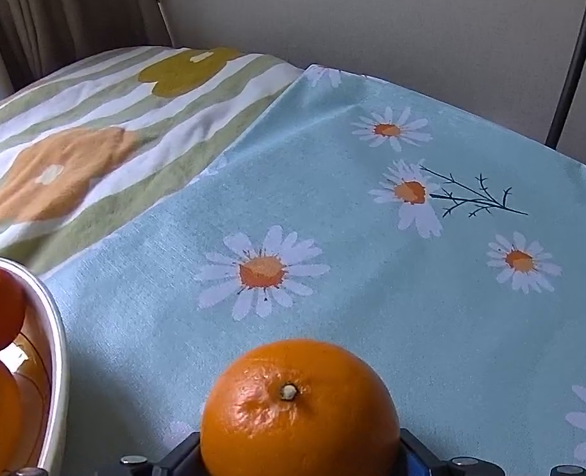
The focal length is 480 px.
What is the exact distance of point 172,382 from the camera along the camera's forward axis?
0.183m

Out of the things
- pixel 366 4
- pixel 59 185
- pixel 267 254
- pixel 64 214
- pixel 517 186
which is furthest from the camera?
pixel 366 4

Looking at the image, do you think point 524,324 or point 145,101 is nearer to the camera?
point 524,324

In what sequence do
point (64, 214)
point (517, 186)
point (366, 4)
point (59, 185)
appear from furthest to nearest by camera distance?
point (366, 4) → point (59, 185) → point (64, 214) → point (517, 186)

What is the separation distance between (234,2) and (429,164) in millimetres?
986

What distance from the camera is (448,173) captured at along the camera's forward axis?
0.278 metres

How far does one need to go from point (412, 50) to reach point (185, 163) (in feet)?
1.589

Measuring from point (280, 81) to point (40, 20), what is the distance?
86.9 centimetres

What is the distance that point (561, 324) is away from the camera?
7.44 inches

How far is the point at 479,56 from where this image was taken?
29.14 inches

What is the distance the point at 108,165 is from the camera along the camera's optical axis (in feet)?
2.209

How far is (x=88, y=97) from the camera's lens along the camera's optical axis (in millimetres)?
917

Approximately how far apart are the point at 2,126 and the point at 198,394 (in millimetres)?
954

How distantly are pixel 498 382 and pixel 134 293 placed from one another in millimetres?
170

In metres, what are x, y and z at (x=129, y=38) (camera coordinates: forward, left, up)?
(1.304, 0.485, 0.626)

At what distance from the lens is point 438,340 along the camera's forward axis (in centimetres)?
18.8

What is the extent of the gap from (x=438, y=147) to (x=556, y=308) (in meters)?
0.142

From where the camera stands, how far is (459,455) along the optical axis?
0.149 meters

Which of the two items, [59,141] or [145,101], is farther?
[145,101]

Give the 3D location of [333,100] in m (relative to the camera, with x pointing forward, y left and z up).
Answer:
(0.361, -0.031, 0.108)

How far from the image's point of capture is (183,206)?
0.894ft

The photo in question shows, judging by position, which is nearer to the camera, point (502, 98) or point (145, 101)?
point (502, 98)

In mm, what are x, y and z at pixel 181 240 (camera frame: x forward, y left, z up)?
(250, 59, 0)
